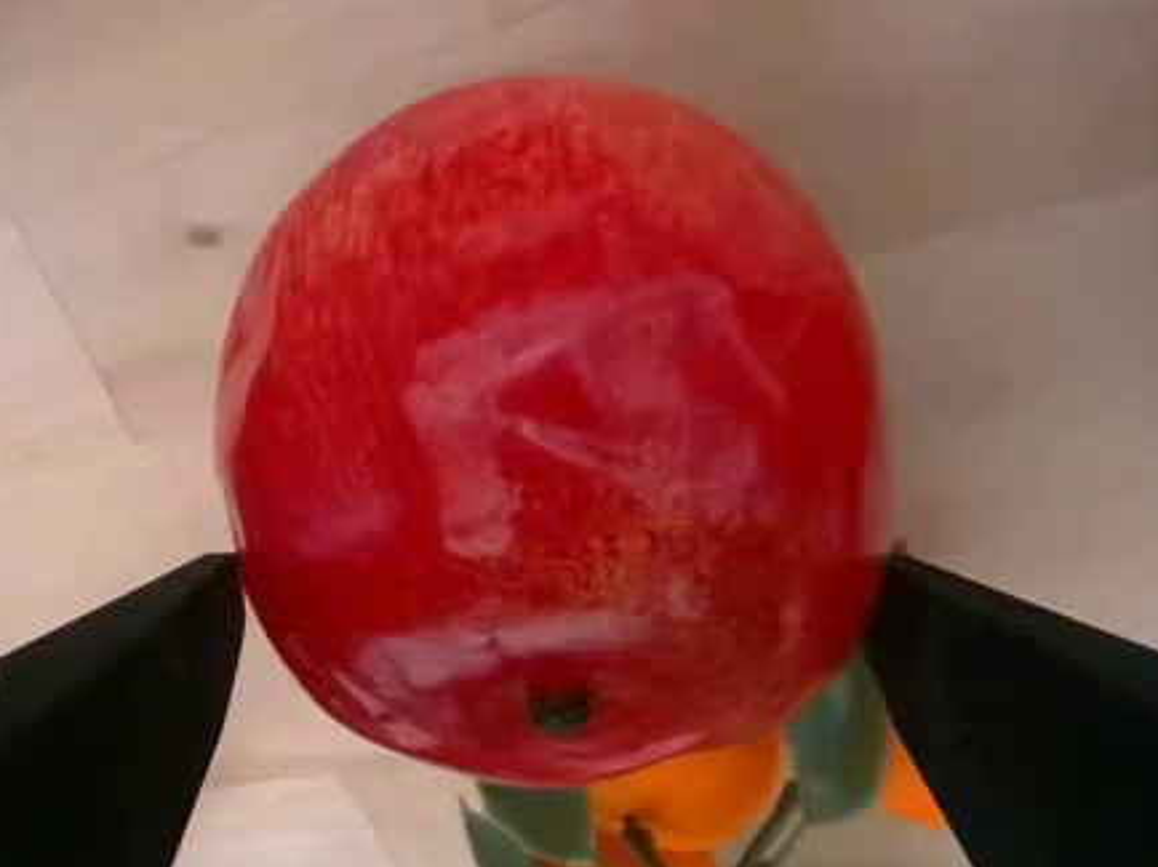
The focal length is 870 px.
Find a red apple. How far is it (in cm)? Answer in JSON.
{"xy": [550, 398], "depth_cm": 7.8}
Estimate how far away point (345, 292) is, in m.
0.08
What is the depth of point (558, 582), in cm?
7.9
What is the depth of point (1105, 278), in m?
0.12
